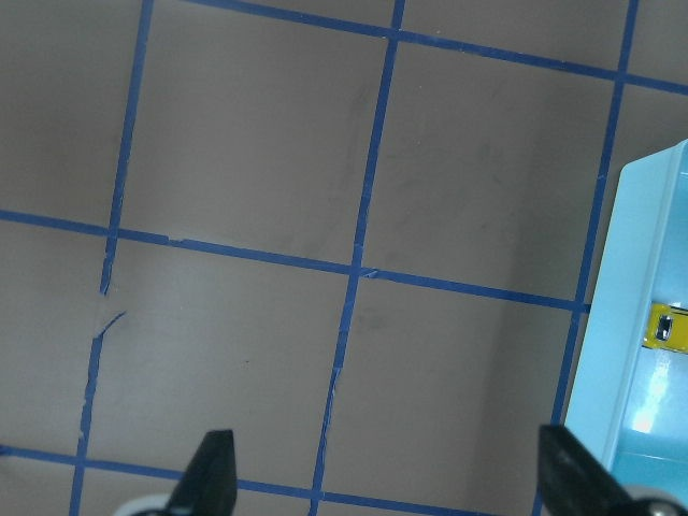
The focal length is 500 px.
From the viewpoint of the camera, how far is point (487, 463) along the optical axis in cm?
53.0

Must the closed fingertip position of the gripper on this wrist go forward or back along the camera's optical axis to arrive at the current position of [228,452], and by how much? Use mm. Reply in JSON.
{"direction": "back", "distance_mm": 24}

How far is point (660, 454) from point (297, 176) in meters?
0.49

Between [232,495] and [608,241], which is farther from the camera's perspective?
[608,241]

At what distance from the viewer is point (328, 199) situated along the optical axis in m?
0.50

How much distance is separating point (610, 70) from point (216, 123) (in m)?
0.40

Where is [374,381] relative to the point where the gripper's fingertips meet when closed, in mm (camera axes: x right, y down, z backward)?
(14, 72, -360)

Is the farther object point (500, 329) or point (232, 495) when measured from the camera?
point (500, 329)

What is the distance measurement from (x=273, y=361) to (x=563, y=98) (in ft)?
1.32

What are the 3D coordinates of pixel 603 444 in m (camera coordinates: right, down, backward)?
(0.226, 0.170, -0.443)

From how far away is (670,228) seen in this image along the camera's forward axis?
20.46 inches

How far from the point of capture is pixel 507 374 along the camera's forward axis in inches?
20.62

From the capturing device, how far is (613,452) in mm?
429

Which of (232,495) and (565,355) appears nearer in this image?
(232,495)

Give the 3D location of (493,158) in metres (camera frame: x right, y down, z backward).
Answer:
(0.146, -0.098, -0.507)

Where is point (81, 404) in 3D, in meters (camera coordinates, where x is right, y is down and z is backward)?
(-0.277, 0.154, -0.509)

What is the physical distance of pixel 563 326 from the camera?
1.714ft

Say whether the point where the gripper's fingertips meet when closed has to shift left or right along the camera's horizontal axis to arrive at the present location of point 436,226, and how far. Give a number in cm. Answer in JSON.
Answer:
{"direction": "right", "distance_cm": 7.8}

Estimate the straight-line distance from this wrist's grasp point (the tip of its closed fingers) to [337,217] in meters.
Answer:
0.36

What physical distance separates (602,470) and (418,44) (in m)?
0.46

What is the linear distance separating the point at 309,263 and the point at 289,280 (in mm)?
26

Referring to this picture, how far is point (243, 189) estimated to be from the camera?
1.642ft

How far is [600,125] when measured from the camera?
50.9cm

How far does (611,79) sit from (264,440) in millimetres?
516

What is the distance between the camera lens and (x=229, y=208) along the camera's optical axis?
19.73 inches
